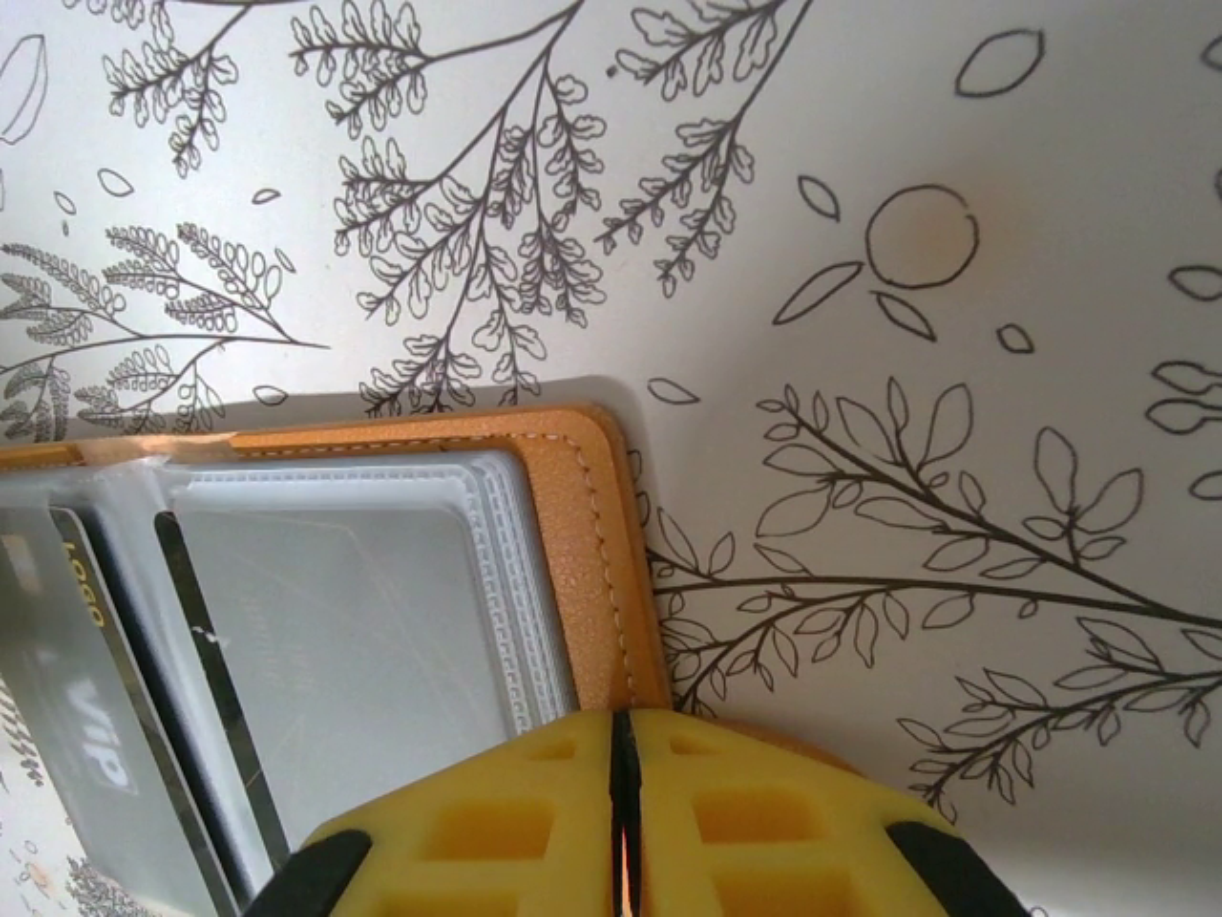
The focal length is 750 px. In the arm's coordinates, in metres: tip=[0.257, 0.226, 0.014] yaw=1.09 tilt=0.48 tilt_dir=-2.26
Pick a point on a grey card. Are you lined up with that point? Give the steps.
Grey card: pixel (342, 631)
Where the gripper would land: (639, 722)
Offset right in the image ≈ -0.040 m
Offset up in the image ≈ 0.009 m
Image right, in the arm's axes = (cos(yaw), sin(yaw)) = (cos(1.09), sin(1.09)) = (0.462, 0.887)
Image up, in the arm's axes = (-sin(yaw), cos(yaw)) = (-0.887, 0.462)
Move = offset right × image right + offset up × image up = -0.040 × (0.462, 0.887) + 0.009 × (-0.887, 0.462) = (-0.026, -0.031) m
Target = tip + move = (0.257, 0.226) + (-0.026, -0.031) = (0.231, 0.195) m
Length of the move = √((-0.026)² + (-0.031)²) = 0.040 m
Lined up (within 0.02 m)? 0.040 ≥ 0.02, so no
